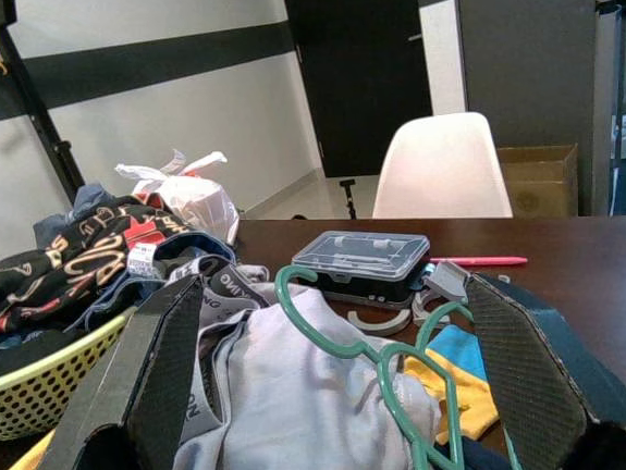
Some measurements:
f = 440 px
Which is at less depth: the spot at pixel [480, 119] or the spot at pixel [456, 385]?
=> the spot at pixel [456, 385]
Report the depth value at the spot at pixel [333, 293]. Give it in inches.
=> Estimated at 19.5 inches.
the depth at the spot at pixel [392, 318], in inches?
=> It's 17.0 inches away.
